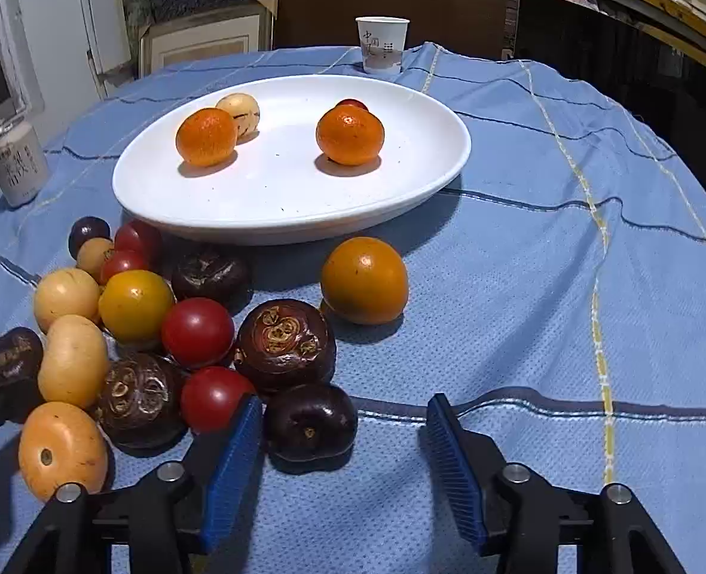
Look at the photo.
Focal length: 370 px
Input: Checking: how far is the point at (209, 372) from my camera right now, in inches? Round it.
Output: 5
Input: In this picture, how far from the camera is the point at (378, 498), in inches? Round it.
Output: 4
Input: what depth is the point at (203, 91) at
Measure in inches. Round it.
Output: 17
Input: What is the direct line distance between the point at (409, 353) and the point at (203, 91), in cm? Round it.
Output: 48
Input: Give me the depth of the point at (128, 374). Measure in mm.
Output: 124
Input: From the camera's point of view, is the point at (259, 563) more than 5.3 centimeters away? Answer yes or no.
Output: yes
